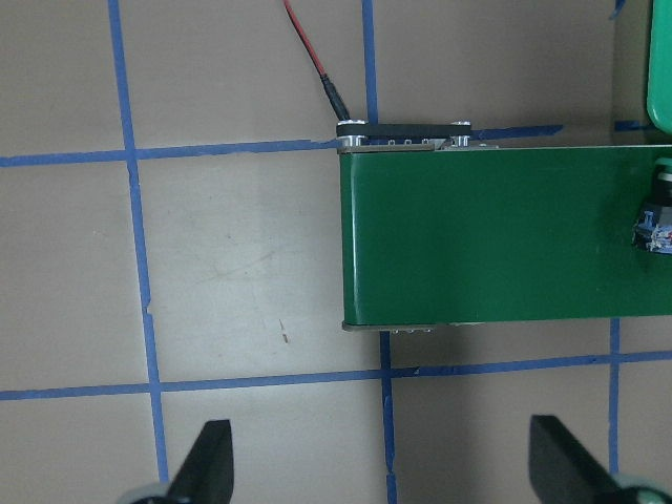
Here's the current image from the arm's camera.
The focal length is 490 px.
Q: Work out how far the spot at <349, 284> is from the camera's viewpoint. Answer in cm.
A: ~42.4cm
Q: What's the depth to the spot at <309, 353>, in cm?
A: ~50.4cm
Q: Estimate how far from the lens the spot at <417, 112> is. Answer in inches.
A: ~18.7in
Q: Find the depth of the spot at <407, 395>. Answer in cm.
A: ~51.1cm
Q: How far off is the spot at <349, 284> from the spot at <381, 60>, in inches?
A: ~8.7in
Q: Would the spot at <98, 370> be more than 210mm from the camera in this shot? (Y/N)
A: Y
